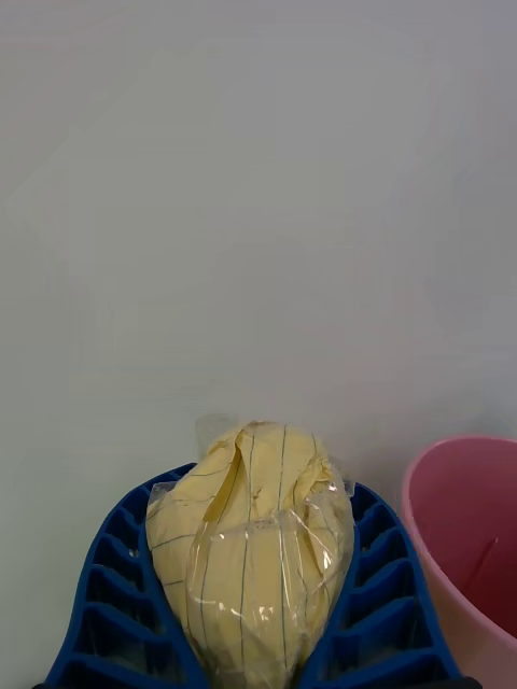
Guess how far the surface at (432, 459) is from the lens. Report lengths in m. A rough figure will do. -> It's about 0.30 m away.
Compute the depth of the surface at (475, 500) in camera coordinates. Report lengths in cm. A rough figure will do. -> 34 cm.
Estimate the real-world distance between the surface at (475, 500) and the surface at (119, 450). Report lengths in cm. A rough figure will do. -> My estimate is 28 cm.
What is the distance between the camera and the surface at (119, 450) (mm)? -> Estimated at 287 mm.
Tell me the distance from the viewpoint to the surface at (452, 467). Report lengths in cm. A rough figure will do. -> Maybe 32 cm.
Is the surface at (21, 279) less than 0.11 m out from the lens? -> no
